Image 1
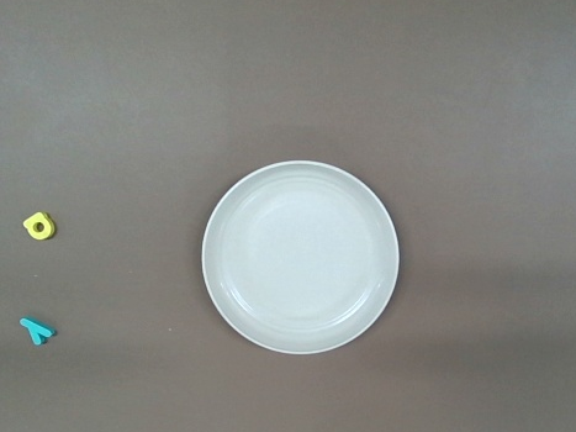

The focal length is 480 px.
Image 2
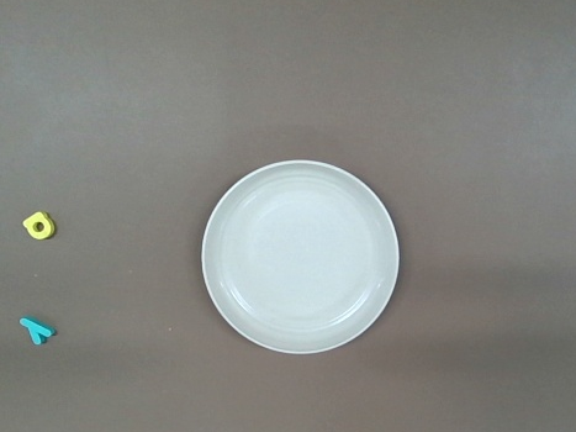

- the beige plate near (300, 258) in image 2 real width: 20.0 cm.
